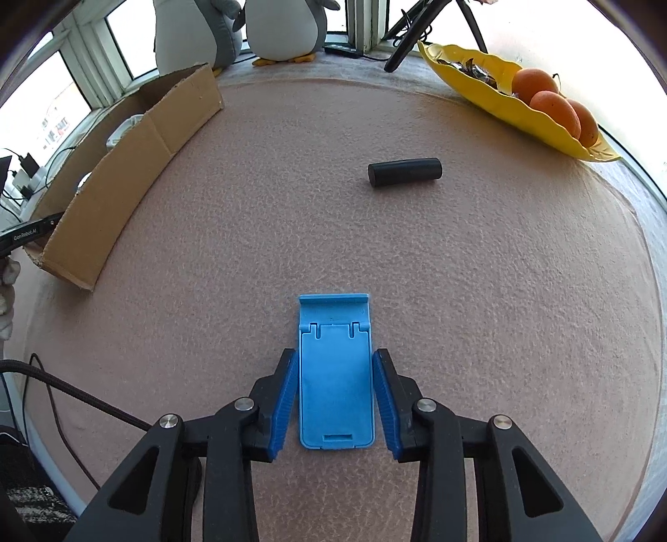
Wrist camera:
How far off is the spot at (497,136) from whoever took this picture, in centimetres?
About 19.5 centimetres.
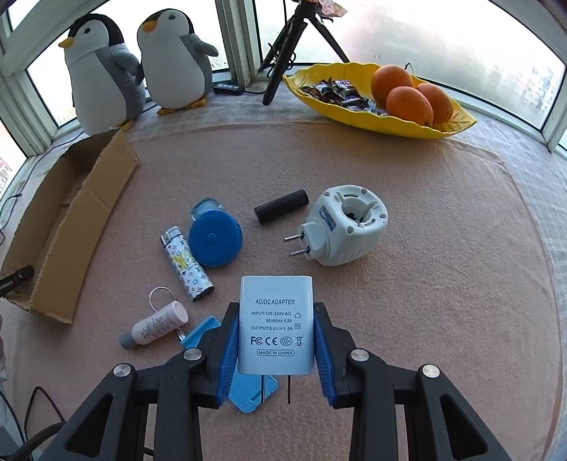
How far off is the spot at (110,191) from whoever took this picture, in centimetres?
About 24.5 centimetres.
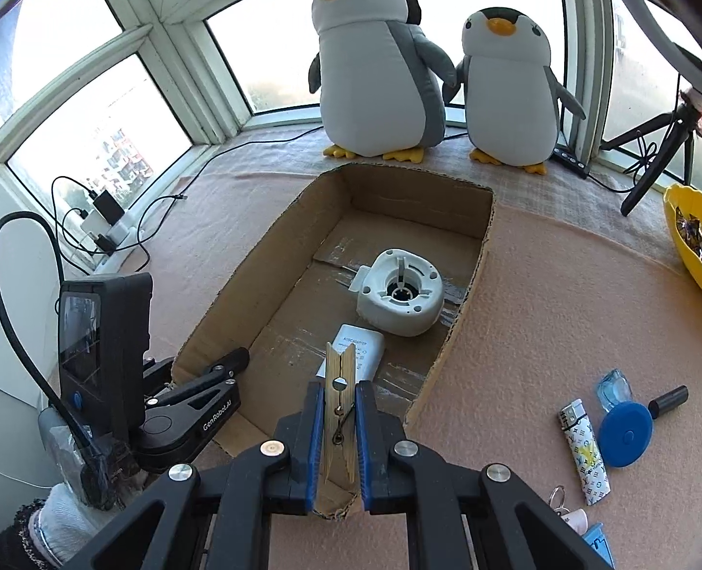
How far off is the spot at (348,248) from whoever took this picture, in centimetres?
About 29.8 centimetres.
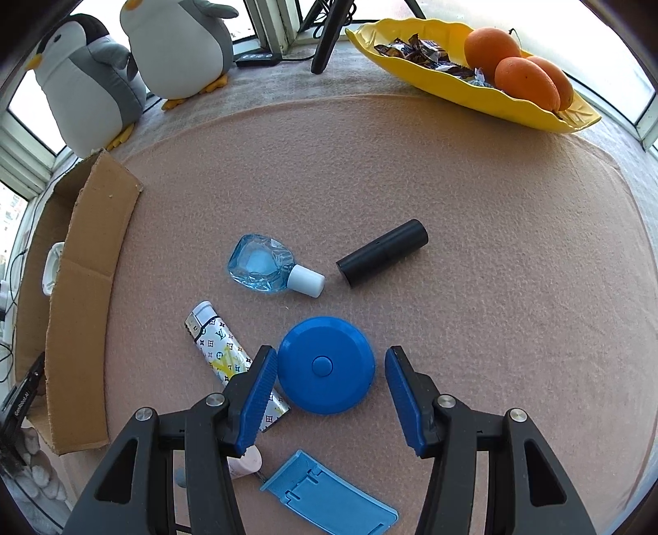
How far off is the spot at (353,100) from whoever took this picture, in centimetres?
About 18.5 centimetres.
